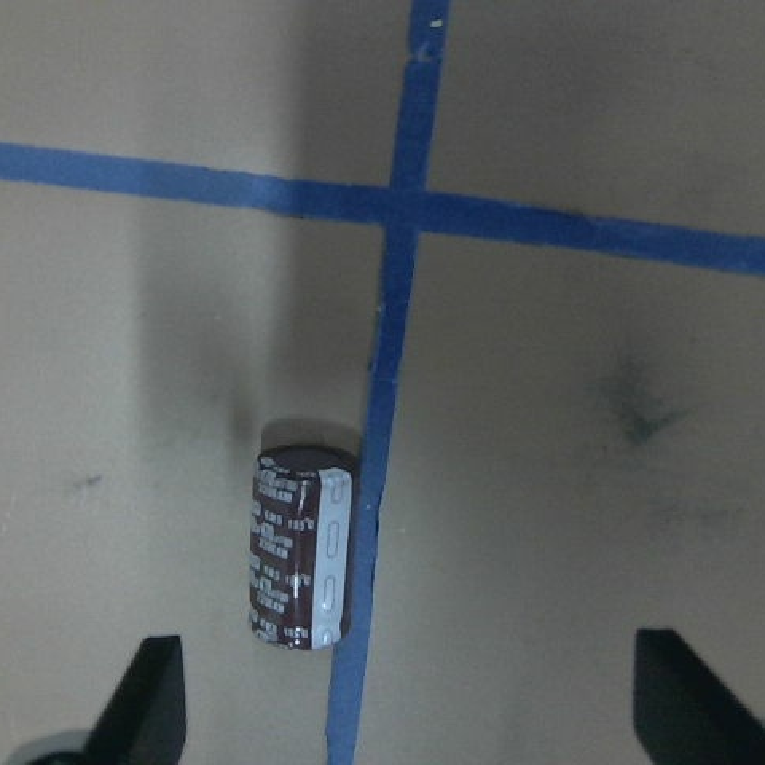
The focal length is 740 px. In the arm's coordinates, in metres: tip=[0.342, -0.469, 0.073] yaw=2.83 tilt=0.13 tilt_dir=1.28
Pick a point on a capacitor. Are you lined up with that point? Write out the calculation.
Capacitor: pixel (303, 485)
Where the gripper would land: (384, 518)
Gap right in the picture ~ -0.024 m
Gap up in the picture ~ 0.022 m
Picture right, in the arm's axes = (cos(yaw), sin(yaw)) = (cos(2.83), sin(2.83)) = (-0.952, 0.307)
Picture up, in the arm's axes = (-sin(yaw), cos(yaw)) = (-0.307, -0.952)
Move = gap right * picture right + gap up * picture up = -0.024 * (-0.952, 0.307) + 0.022 * (-0.307, -0.952) = (0.016, -0.028) m
Goal = tip + move = (0.342, -0.469) + (0.016, -0.028) = (0.358, -0.497) m
Distance to move = sqrt(0.016**2 + (-0.028)**2) = 0.032 m
Lined up (within 0.02 m)? 0.032 >= 0.02, so no
